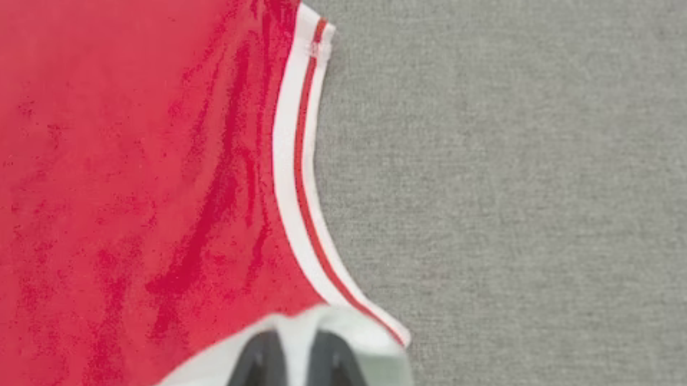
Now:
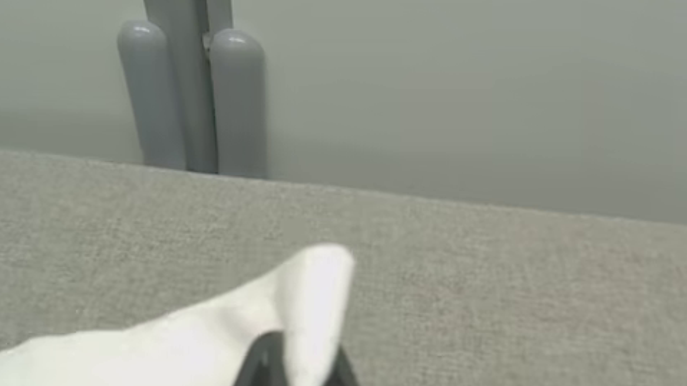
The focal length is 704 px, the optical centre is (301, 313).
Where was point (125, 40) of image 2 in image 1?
out of view
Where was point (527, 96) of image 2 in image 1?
out of view
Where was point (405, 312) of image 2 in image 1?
out of view
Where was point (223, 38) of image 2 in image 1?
out of view
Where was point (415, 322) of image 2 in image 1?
out of view
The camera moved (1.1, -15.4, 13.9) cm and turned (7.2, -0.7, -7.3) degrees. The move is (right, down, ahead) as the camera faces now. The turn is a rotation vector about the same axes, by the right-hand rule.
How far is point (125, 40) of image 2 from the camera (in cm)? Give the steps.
Match in image 1: out of view, so can't triangulate
Depth by eye ≈ 51.8 cm
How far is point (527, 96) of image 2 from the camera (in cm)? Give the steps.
Match in image 1: out of view, so can't triangulate
Depth by eye ≈ 50.5 cm
